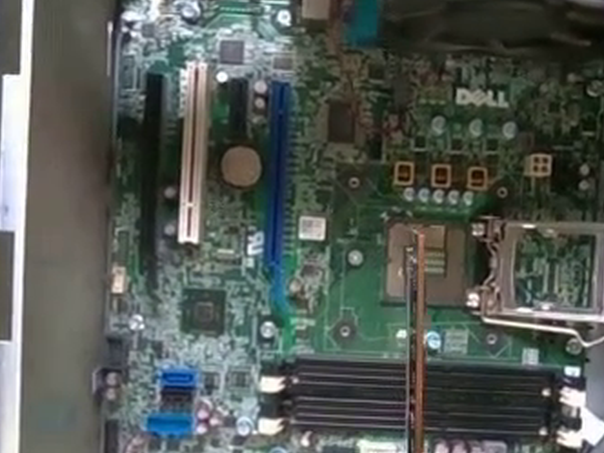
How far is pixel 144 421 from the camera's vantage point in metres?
0.365

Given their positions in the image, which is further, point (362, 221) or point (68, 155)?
point (362, 221)

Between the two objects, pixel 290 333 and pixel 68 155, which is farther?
pixel 290 333

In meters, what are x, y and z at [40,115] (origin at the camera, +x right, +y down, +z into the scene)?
(-0.101, -0.043, 0.290)

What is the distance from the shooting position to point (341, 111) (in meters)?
0.360

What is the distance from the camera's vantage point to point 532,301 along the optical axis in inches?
14.07

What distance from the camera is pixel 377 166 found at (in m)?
0.361

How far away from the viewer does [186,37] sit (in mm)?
365

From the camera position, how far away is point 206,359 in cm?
36.6

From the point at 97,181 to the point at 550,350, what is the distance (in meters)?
0.241

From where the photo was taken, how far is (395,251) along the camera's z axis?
1.179 feet

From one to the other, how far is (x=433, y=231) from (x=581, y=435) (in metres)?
0.125

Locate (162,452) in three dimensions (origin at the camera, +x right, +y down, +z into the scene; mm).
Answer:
(-71, 116, 368)

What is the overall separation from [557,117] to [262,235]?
0.525ft

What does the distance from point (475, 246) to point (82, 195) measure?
0.623ft

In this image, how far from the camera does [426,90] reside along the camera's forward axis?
0.360 meters

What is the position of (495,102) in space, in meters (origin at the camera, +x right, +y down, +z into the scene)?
(0.098, -0.062, 0.359)

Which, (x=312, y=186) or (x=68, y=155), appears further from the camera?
(x=312, y=186)

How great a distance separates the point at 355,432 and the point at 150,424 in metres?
0.104

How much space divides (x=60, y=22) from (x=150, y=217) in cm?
9.8

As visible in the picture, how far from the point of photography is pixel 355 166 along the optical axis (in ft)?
1.188
